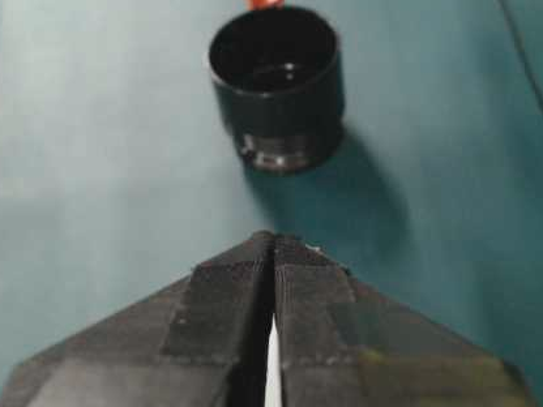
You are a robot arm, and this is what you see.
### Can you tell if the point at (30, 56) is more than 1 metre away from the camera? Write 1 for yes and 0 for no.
0

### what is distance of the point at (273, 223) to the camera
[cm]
44.4 centimetres.

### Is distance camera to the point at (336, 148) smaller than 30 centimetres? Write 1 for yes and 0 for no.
0

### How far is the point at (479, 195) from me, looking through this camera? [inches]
17.2 inches.

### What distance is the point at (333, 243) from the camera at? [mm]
430 millimetres.

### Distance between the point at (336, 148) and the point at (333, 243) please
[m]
0.067 metres.

